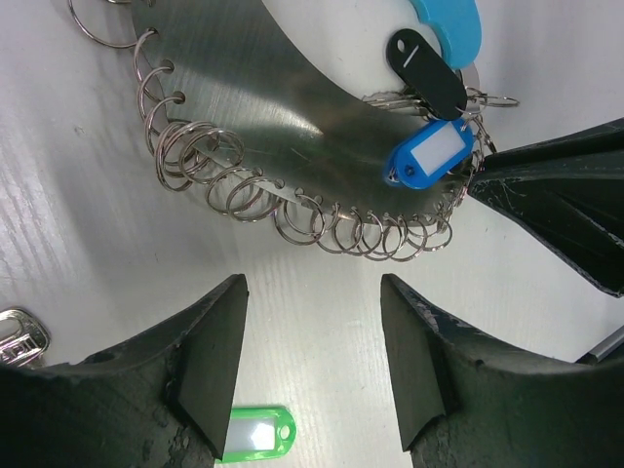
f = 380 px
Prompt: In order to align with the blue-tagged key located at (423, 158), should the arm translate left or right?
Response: right

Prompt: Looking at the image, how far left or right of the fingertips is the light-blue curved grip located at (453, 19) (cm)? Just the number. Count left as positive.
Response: -6.6

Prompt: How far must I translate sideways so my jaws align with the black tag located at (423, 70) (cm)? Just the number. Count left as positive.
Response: -5.1

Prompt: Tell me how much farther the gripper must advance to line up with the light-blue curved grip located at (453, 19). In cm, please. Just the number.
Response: 10.7

